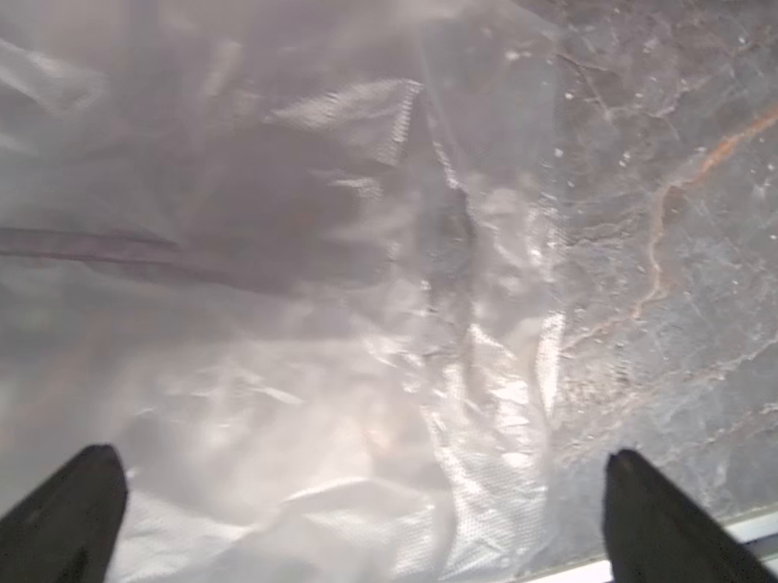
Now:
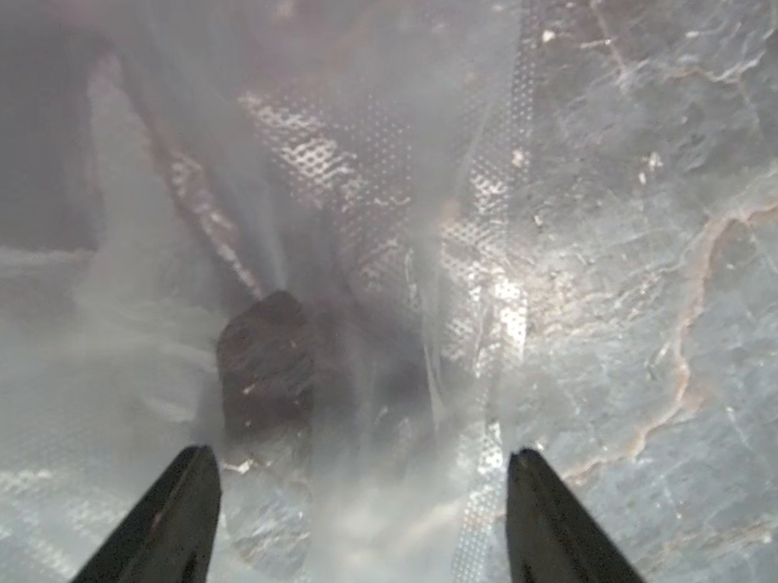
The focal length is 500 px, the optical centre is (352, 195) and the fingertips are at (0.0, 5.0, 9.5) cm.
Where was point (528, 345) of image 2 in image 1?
[570, 249]
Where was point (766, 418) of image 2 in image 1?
[709, 299]
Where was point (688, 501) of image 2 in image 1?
[670, 349]
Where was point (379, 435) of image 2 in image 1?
[494, 294]
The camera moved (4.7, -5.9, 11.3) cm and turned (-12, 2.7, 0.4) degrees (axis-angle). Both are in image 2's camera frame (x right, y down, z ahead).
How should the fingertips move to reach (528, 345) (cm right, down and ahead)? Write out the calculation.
Same point in image 1: (570, 249)
Lens distortion: small
Corrected for the turn = (570, 249) rotated by (12, -2.7, -0.4) degrees = (542, 142)
Parallax in y = 142 - 345 = -203 px
Pixels from centre = 142 - 195 = -53 px
Depth = (focal length × move down - pixels from centre × move ahead) / parallax = (500 × (-5.9) - (-53) × 11.3) / (-203) = (-2950 - (-598.9)) / (-203) = -2351.1 / (-203) = 11.6 cm
Right of the camera ≈ 4.1 cm
Down from the camera ≈ 3.2 cm
Offset = (right, down, depth) - fingertips = (4.1, 3.2, 11.6) - (0.0, 5.0, 9.5) = (4.1, -1.8, 2.1) cm
Would closing now pinch that exact spot? no
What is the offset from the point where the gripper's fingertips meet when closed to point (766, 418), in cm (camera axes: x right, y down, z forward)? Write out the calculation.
Same point in image 1: (709, 299)
Lens distortion: small
Corrected for the turn = (709, 299) rotated by (12, -2.7, -0.4) degrees = (668, 189)
Parallax in y = 189 - 418 = -229 px
Pixels from centre = 189 - 195 = -6 px
Depth = (focal length × move down - pixels from centre × move ahead) / parallax = (500 × (-5.9) - (-6) × 11.3) / (-229) = (-2950 - (-67.8)) / (-229) = -2882.2 / (-229) = 12.6 cm
Right of the camera ≈ 10.5 cm
Down from the camera ≈ 5.3 cm
Offset = (right, down, depth) - fingertips = (10.5, 5.3, 12.6) - (0.0, 5.0, 9.5) = (10.5, 0.3, 3.1) cm
Would closing now pinch that exact spot? no
